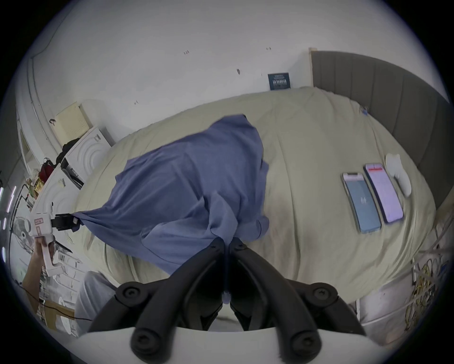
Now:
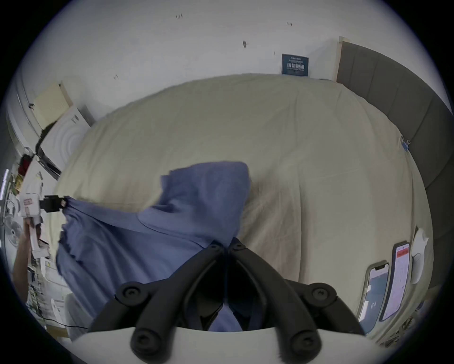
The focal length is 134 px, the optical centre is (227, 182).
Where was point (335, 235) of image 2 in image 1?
[306, 157]
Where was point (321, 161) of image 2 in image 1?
[292, 129]
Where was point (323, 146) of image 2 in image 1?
[293, 123]
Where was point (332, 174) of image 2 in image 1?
[299, 134]
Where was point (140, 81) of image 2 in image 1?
[158, 106]
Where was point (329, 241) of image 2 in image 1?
[303, 160]
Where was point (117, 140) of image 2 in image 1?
[153, 144]
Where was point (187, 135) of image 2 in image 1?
hidden
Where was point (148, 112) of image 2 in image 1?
[175, 126]
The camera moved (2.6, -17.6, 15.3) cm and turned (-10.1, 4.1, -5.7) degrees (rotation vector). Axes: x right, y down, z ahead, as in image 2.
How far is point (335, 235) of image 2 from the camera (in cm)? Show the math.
In image 1: (306, 157)
Lens distortion: too large to triangulate
Estimated depth ≈ 14.8 cm
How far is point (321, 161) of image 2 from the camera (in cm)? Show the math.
In image 1: (292, 129)
Lens distortion: too large to triangulate
Estimated depth ≈ 21.1 cm
